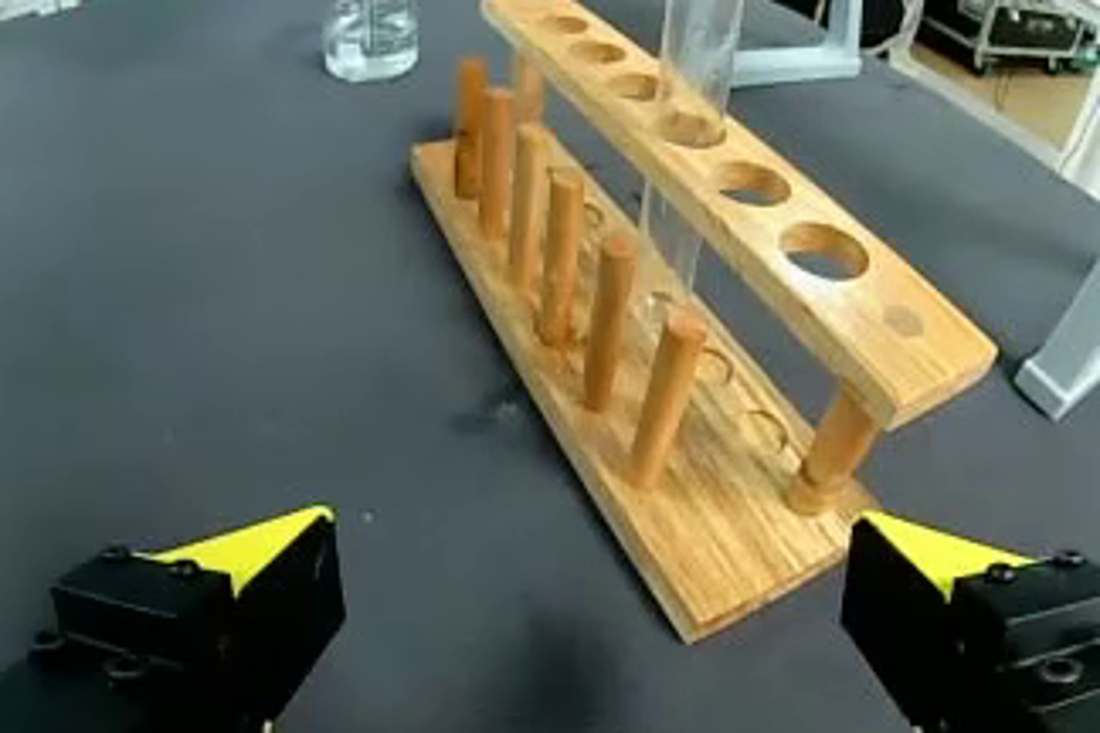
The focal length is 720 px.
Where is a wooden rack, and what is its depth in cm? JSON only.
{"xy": [731, 503], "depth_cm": 18.8}
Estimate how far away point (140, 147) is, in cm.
33.1
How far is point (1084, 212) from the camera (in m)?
0.374
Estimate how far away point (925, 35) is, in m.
3.097
